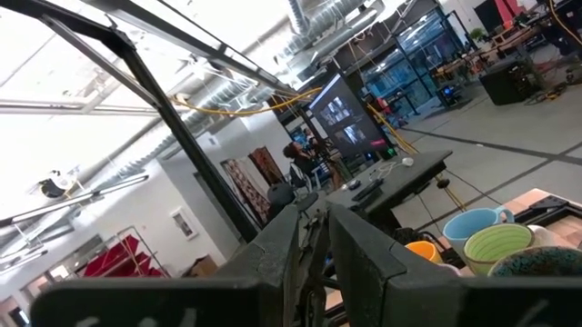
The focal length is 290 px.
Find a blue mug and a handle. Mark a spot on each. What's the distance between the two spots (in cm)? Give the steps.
Blue mug: at (476, 219), depth ≈ 49.5 cm
Handle: at (500, 210), depth ≈ 48.2 cm
Difference in the image plane ≈ 3.7 cm
Depth difference = 49.5 − 48.2 = 1.3 cm
Straight-line distance = √(difference in the image plane² + depth difference²) = √(3.7² + 1.3²) = 3.9 cm
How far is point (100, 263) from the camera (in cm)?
450.8
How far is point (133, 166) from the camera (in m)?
4.740
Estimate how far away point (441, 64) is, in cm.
535.9
